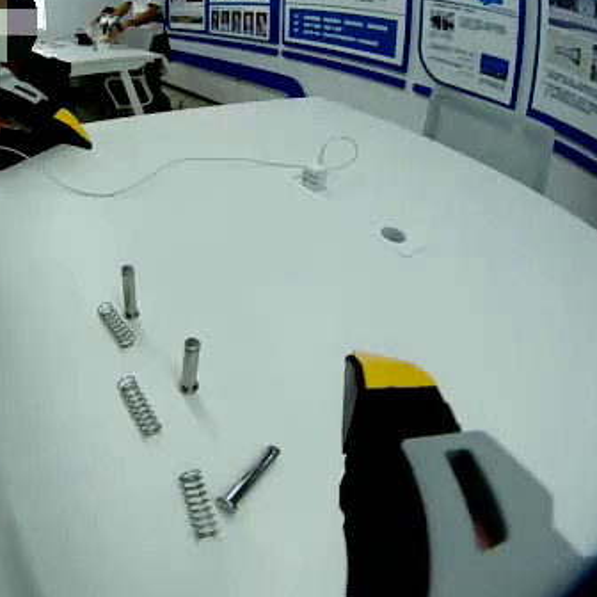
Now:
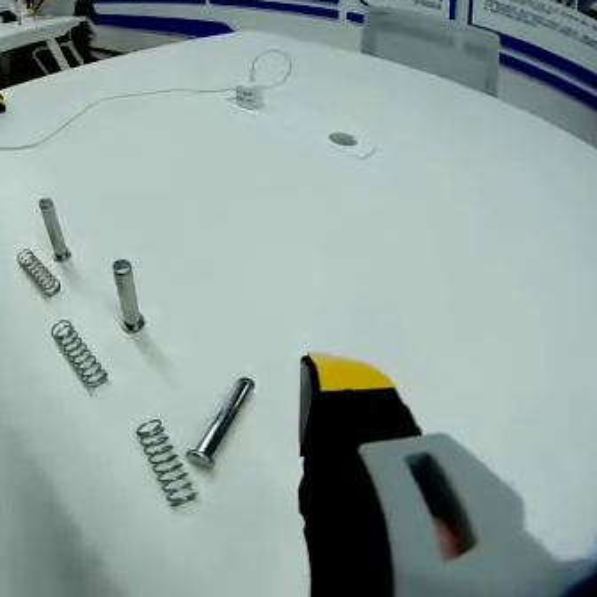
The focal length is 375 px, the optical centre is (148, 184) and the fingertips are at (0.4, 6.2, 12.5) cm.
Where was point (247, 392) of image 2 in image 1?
[273, 457]
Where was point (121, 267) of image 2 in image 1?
[192, 345]
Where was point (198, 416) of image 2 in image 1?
[229, 472]
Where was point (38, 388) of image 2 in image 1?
[98, 431]
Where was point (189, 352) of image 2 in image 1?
[232, 415]
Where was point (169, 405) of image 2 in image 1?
[208, 460]
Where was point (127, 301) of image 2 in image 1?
[188, 369]
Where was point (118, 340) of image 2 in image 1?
[173, 398]
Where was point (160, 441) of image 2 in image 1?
[197, 486]
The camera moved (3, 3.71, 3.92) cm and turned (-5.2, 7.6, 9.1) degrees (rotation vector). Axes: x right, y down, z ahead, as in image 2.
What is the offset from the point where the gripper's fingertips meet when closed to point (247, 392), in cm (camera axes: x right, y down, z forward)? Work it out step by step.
Same point in image 1: (273, 457)
Lens distortion: too large to triangulate
Depth by eye ~ 18.7 cm
Right of the camera ~ 5.7 cm
Down from the camera ~ 12.0 cm
From the fingertips = (right, down, depth) - fingertips = (5.7, 12.0, 18.7) - (0.4, 6.2, 12.5) = (5.3, 5.8, 6.2) cm
Would the fingertips close on that exact spot? no
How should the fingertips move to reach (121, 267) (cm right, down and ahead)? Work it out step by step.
Same point in image 1: (192, 345)
Lens distortion: too large to triangulate
Depth by eye ~ 21.7 cm
Right of the camera = (x - centre x) * depth / focal length = (121 - 148) * 21.7 / 375 = -1.6 cm
Down from the camera = (y - centre y) * depth / focal length = (267 - 184) * 21.7 / 375 = 4.8 cm
From the fingertips = (right, down, depth) - fingertips = (-1.6, 4.8, 21.7) - (0.4, 6.2, 12.5) = (-2.0, -1.4, 9.2) cm
Would the fingertips close on that exact spot? no
